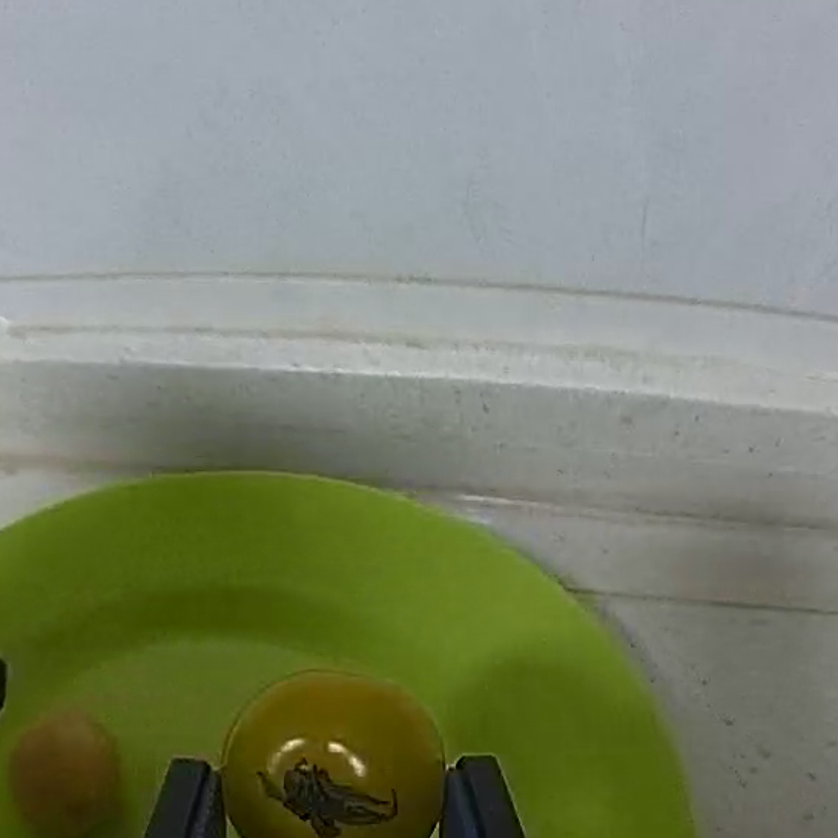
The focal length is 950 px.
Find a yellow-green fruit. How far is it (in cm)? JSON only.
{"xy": [330, 760], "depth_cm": 11.3}
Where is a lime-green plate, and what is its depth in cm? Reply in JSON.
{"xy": [160, 600], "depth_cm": 23.8}
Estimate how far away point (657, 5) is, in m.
0.164
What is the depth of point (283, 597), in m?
0.234
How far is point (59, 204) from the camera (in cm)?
23.5
